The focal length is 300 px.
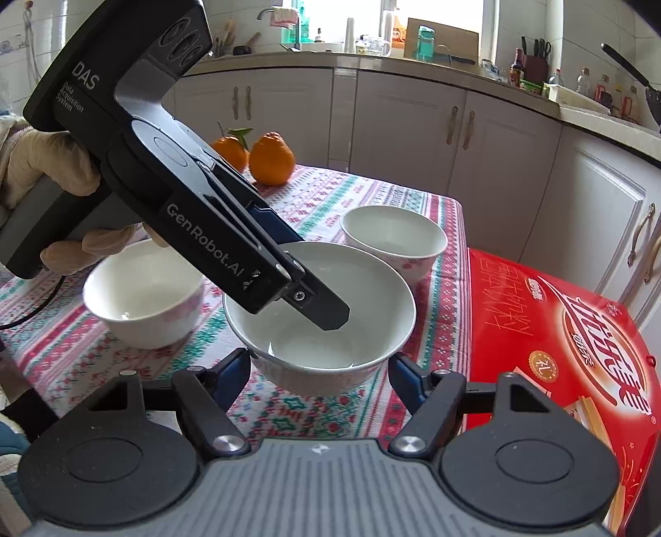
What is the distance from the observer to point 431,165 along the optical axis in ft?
3.243

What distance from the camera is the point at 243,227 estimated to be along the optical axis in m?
0.105

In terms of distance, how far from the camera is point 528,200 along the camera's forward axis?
91.7 cm

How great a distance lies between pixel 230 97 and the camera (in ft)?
3.423

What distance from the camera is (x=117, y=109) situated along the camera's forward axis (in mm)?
82

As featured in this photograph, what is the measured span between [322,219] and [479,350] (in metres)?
0.265

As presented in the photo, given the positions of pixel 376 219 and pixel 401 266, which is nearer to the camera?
pixel 401 266

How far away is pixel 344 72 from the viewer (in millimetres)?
880

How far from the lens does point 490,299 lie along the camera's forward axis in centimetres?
31.7

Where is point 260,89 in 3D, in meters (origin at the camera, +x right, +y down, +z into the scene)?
(-0.229, -0.743, 0.995)

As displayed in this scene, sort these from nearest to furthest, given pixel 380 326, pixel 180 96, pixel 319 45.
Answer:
pixel 380 326
pixel 180 96
pixel 319 45

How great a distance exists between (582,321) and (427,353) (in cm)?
25.6

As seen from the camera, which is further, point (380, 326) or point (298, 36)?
point (298, 36)

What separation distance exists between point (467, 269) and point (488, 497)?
1.163ft

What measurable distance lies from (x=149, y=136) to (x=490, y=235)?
121.5 cm

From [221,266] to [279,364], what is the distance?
0.158 feet

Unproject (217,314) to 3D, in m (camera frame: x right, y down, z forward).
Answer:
(-0.091, 0.028, 0.263)

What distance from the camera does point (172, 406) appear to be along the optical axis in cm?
8.8

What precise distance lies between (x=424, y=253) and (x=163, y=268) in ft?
0.861

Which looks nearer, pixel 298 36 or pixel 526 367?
pixel 526 367

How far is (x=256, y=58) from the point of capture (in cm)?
90.3

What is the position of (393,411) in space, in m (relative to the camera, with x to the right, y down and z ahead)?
(0.051, 0.089, 0.197)

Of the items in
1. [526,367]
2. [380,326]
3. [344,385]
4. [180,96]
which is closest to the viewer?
[344,385]
